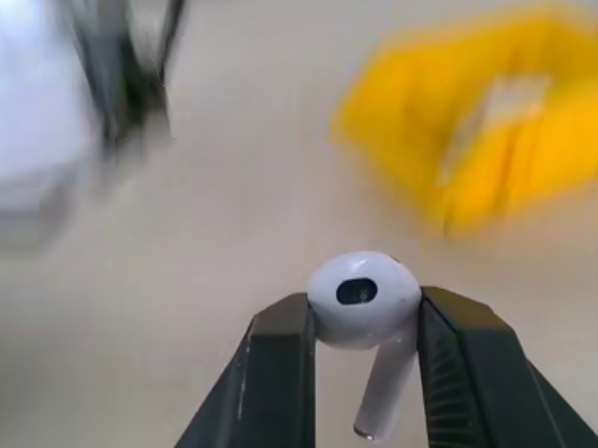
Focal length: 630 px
i need the depth for the spot at <387, 275>
About 3.9 inches

Please verify whether the lens is less than 2 inches from the spot at <284, 425>. (Y/N)
N

Checking: how far is the spot at <212, 425> from my camera right now?
About 2.6 inches

